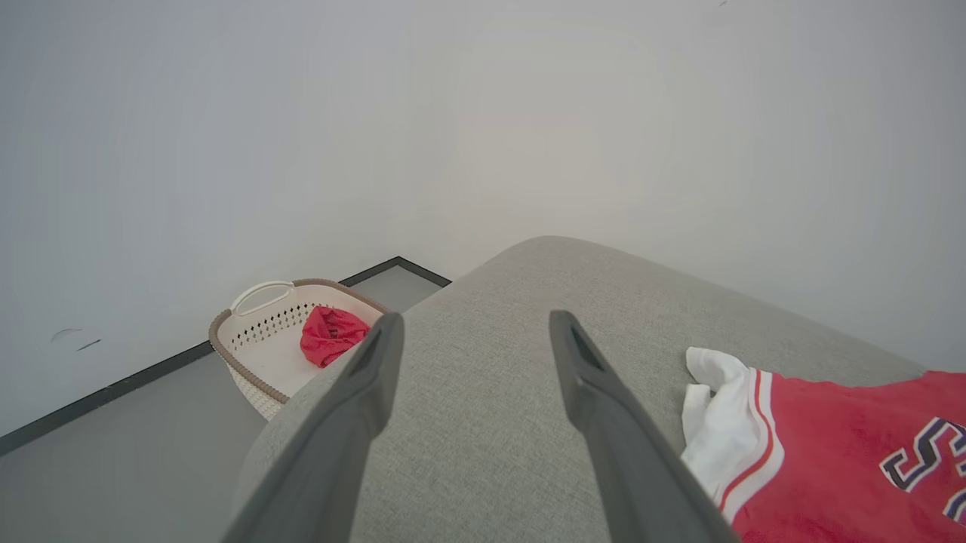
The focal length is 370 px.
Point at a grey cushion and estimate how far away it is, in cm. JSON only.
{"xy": [478, 476], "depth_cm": 23.0}
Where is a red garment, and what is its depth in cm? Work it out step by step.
Position in the image: (333, 330)
Edge pixels: (312, 363), (346, 311)
Size in the image = √((346 - 312)² + (363 - 311)²) = 62 px
Physical size ≈ 11.6 cm
Depth = focal length × physical size / size in the image = 370 × 11.6 / 62 = 69.2 cm
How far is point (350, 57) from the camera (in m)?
0.74
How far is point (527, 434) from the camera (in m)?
0.25
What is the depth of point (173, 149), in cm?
56.5
